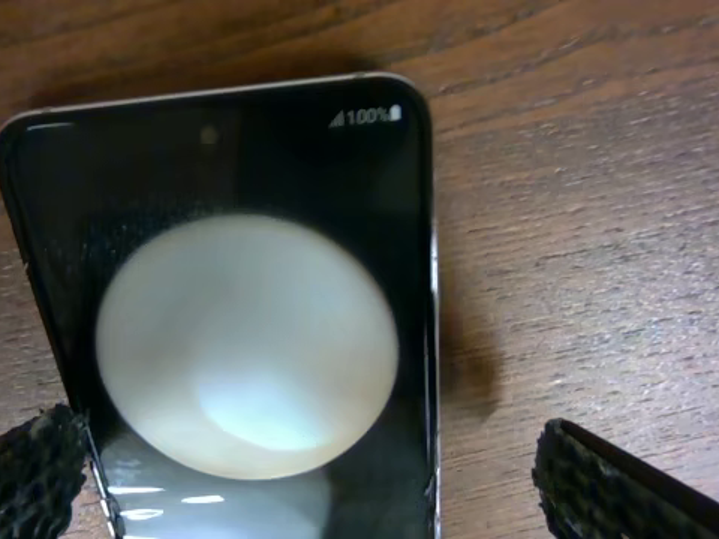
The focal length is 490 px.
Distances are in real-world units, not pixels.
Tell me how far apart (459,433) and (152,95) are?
95 mm

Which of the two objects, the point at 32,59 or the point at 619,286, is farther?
the point at 619,286

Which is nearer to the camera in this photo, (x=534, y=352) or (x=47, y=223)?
(x=47, y=223)

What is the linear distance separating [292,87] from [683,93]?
73 millimetres

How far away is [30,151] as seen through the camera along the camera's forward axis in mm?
75

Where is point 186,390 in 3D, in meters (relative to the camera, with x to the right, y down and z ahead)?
(-0.032, 0.022, 0.087)

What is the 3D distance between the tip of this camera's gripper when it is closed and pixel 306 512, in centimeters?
2.1

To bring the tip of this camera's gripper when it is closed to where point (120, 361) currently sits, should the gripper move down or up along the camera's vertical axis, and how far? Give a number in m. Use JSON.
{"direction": "up", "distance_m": 0.017}

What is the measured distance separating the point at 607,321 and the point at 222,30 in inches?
3.78

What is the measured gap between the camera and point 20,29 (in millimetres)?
77

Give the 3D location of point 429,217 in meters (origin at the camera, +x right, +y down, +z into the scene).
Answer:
(0.012, -0.009, 0.086)

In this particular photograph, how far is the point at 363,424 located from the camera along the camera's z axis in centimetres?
9.4

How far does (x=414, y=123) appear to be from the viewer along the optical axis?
0.261 ft

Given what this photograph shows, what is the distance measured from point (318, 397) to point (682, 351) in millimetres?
82

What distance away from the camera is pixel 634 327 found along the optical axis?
109mm

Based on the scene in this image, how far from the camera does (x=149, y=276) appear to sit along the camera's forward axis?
3.20 inches

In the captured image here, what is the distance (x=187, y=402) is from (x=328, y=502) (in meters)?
0.039

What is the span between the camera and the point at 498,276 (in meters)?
0.102

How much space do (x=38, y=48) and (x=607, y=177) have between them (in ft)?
0.348

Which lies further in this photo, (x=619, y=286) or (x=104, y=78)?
(x=619, y=286)

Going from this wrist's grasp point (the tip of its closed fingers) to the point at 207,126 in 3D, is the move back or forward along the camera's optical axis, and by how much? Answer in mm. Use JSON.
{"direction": "back", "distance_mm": 19}

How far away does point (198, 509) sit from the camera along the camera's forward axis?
0.100 meters

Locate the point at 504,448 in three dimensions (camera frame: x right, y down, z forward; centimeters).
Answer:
(3.3, 4.2, 11.6)

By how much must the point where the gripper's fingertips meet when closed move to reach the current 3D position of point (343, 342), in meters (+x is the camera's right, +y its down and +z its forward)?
(0.006, -0.021, -0.007)

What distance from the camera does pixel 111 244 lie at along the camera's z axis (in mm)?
80
